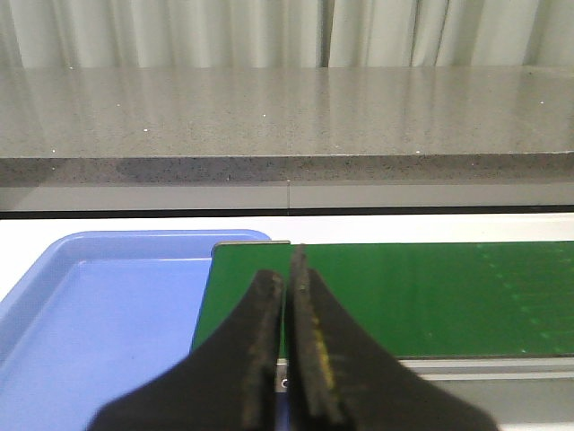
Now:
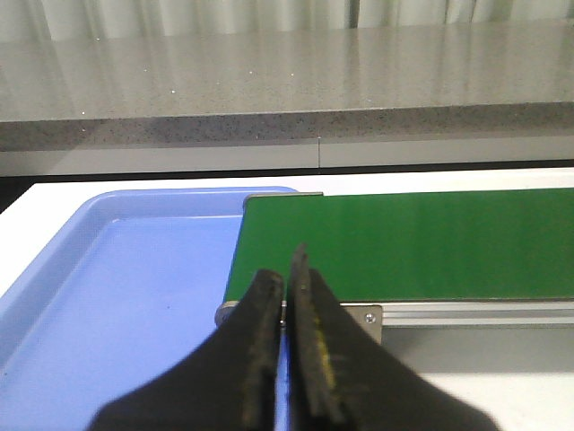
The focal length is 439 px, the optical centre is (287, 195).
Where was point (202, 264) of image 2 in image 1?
[169, 310]
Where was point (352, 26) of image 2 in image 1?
[322, 65]
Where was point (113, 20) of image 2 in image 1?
[87, 50]
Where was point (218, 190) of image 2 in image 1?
[188, 233]
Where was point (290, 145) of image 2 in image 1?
[260, 187]
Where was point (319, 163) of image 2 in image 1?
[288, 204]
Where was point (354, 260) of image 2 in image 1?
hidden
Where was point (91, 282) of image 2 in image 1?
[55, 329]
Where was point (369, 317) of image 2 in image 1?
hidden
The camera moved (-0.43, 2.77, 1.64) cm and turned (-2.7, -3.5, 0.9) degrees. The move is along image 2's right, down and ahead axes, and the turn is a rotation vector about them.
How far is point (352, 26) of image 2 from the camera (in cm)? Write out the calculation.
Match in image 1: (322, 65)
Lens distortion: small
With the camera's turn undone = (322, 65) rotated by (2.7, 3.5, -0.9) degrees = (348, 40)
Shift in y = 40 − 26 = 14 px
Pixels from centre = 40 − 195 = -155 px
Depth = (focal length × move down − pixels from centre × move ahead) / shift = (439 × 2.77 − (-155) × 1.64) / 14 = (1216.03 − (-254.2)) / 14 = 1470.23 / 14 = 105.0 cm
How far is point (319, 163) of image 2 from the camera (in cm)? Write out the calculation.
Match in image 1: (288, 204)
Lens distortion: small
With the camera's turn undone = (288, 204) rotated by (2.7, 3.5, -0.9) degrees = (315, 183)
Shift in y = 183 − 163 = 20 px
Pixels from centre = 183 − 195 = -12 px
Depth = (focal length × move down − pixels from centre × move ahead) / shift = (439 × 2.77 − (-12) × 1.64) / 20 = (1216.03 − (-19.68)) / 20 = 1235.71 / 20 = 61.8 cm
